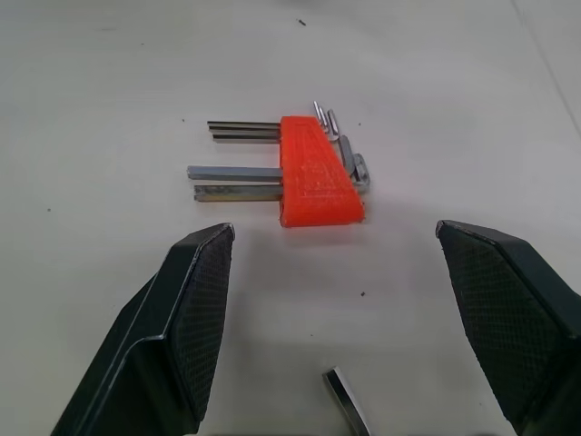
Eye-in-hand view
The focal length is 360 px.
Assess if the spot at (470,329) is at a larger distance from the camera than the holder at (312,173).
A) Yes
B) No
B) No
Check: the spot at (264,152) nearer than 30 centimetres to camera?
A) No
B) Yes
B) Yes
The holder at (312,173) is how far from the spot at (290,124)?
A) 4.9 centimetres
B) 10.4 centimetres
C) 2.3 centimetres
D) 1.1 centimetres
C) 2.3 centimetres
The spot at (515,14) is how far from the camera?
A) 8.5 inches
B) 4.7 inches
A) 8.5 inches
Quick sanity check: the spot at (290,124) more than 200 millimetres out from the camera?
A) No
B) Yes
A) No
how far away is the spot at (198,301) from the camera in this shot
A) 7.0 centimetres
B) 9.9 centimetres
A) 7.0 centimetres
